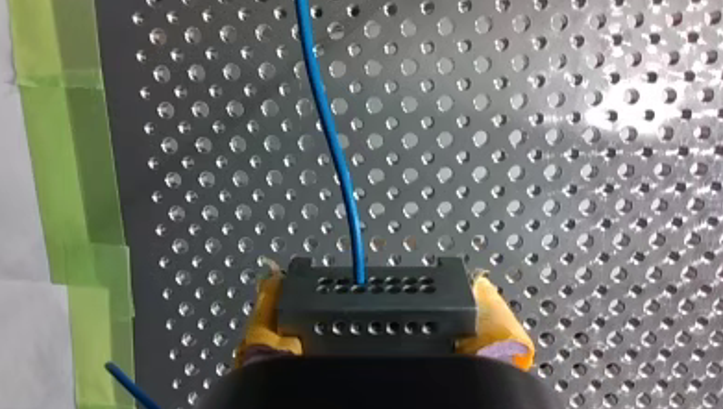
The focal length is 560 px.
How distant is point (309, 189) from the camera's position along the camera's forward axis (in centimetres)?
32.7

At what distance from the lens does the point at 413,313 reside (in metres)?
0.112

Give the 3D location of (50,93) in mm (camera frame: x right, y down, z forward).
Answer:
(-179, -64, 325)

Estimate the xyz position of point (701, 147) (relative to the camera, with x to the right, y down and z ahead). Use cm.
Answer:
(18.9, -3.2, 31.0)

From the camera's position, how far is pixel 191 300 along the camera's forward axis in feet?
1.128

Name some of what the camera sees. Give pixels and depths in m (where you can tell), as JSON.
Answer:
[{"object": "blue cable", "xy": [330, 141]}, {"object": "connector", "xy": [376, 297], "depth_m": 0.116}]

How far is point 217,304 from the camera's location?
34.6 centimetres

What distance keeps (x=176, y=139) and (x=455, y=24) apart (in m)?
0.171

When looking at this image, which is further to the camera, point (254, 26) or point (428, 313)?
point (254, 26)

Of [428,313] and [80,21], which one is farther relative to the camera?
[80,21]

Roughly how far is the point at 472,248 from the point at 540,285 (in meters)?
0.047

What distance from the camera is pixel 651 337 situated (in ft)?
1.096

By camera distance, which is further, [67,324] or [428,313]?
[67,324]

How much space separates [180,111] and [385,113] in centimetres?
11.8

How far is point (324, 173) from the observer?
0.324 metres

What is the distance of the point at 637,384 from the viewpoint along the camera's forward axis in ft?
1.107

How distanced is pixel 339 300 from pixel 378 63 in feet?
0.722

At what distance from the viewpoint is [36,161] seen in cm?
33.4
